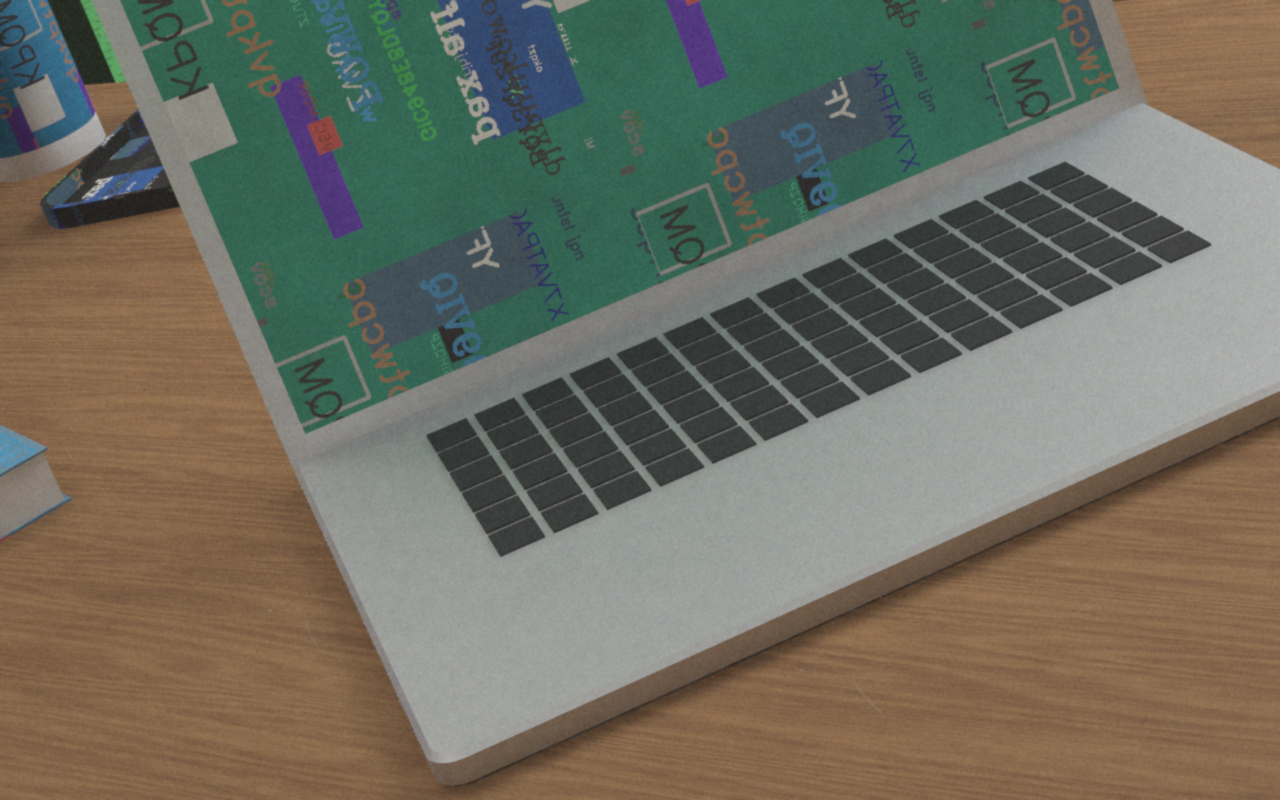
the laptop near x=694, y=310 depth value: 92.8 cm
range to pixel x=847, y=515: 75.7 cm
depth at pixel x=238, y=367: 105.4 cm
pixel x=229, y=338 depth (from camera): 108.7 cm
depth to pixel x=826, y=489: 77.5 cm
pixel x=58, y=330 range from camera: 116.6 cm
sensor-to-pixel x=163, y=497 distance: 95.8 cm
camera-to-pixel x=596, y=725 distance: 71.6 cm
